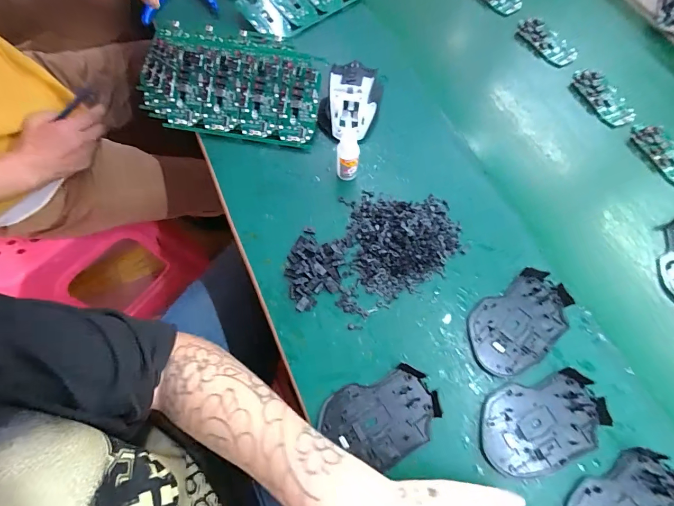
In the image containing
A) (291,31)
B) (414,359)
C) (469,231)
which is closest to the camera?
(414,359)

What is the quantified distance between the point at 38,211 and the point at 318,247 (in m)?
0.542

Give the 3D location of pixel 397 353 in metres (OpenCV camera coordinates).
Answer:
(0.059, 0.098, 0.345)

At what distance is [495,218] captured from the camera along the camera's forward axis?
0.401m

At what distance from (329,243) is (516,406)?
0.777ft

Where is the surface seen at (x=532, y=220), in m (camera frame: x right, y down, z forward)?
(0.222, -0.036, 0.402)

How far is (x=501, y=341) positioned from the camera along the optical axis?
347 mm

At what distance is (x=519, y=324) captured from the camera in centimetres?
35.4

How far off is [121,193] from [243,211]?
0.359 metres

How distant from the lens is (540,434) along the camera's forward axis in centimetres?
31.8

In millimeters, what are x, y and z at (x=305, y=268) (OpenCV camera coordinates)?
(-33, 16, 374)

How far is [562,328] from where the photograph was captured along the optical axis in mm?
353

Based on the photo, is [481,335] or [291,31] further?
[291,31]

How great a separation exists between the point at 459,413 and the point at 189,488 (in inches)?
10.09

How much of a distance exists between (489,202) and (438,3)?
0.434 metres

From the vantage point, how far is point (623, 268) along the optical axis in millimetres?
390

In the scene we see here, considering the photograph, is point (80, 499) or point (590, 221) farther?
point (590, 221)

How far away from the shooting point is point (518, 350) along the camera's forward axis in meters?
0.346

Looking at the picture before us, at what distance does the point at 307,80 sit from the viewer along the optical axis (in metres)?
0.425

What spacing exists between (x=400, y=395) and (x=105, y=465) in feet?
0.768

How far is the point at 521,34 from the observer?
52.1 centimetres

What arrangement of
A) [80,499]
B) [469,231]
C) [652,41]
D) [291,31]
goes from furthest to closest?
1. [652,41]
2. [291,31]
3. [469,231]
4. [80,499]

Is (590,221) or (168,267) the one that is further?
(168,267)
